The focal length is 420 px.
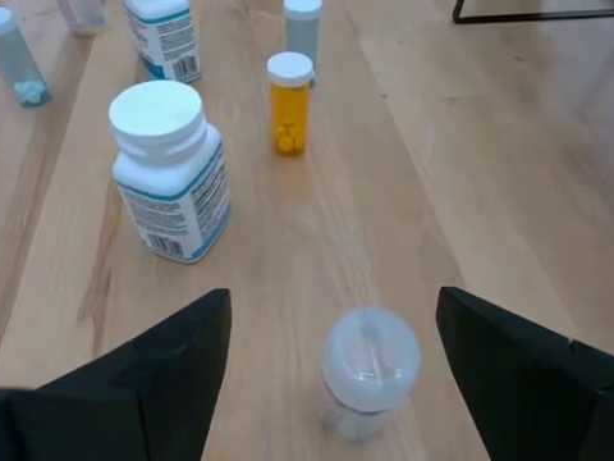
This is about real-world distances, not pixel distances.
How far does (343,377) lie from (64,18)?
0.43 m

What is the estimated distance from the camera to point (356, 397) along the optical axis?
0.14 metres

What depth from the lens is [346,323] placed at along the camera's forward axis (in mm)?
147

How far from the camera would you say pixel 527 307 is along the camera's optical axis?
217 mm

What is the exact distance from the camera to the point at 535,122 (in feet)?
1.02

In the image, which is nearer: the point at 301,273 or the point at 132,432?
the point at 132,432

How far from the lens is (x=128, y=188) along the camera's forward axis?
0.610ft

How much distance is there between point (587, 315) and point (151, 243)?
0.756 ft

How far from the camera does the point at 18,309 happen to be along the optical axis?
20.3cm

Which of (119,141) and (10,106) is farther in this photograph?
(10,106)

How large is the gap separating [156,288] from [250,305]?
0.165 ft

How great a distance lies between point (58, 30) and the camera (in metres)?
0.37

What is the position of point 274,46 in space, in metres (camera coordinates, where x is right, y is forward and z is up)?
(-0.029, 0.363, 0.161)

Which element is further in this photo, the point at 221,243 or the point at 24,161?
the point at 24,161

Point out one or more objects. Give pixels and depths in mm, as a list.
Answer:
- translucent cap (370,372): 138 mm

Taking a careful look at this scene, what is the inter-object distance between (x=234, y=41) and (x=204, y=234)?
0.748 ft

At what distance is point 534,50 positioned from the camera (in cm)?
37.5

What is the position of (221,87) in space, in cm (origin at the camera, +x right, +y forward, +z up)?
(-6.7, 32.4, 11.2)
